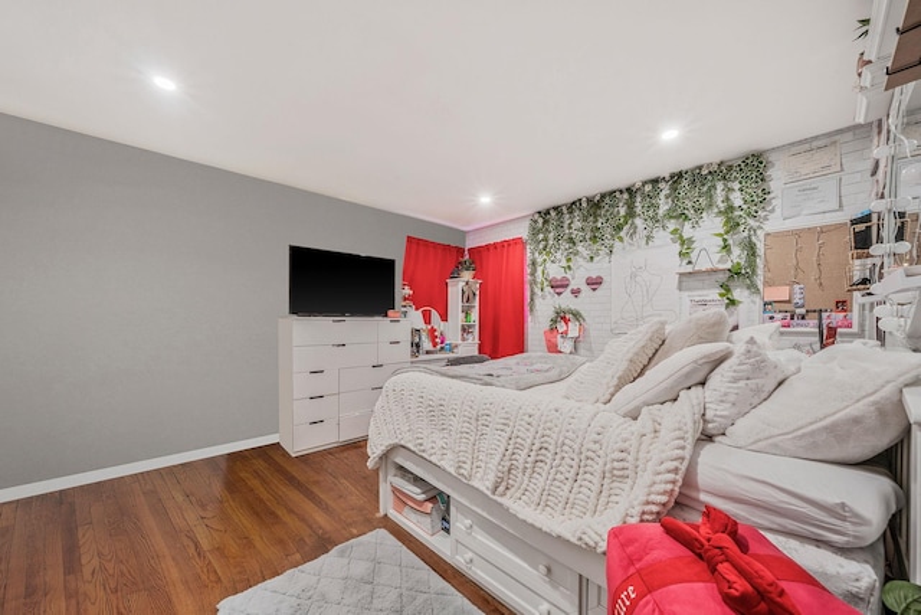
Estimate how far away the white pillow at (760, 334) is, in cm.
203.6
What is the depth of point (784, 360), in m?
1.661
